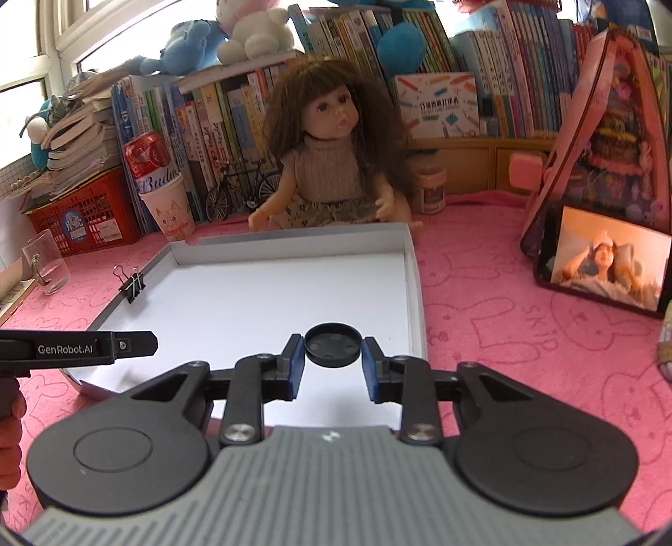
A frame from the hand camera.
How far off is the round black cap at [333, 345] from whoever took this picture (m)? The depth is 0.160 m.
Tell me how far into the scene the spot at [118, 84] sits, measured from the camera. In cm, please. Approximately 37.0 cm.
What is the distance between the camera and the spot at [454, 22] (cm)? Depth: 39.2 cm.
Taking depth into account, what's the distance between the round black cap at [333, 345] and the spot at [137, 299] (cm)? My estimate is 27.1 cm.
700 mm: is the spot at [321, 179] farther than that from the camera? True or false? False
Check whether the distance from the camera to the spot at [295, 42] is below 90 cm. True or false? True
